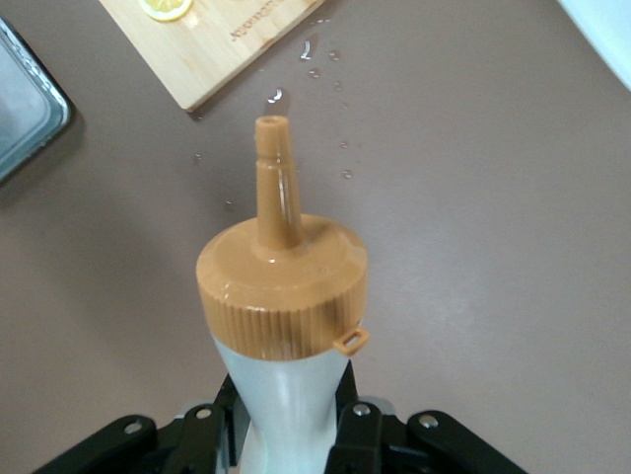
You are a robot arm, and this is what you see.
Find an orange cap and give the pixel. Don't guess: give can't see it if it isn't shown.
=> (282,287)
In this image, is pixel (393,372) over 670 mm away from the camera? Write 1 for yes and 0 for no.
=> 0
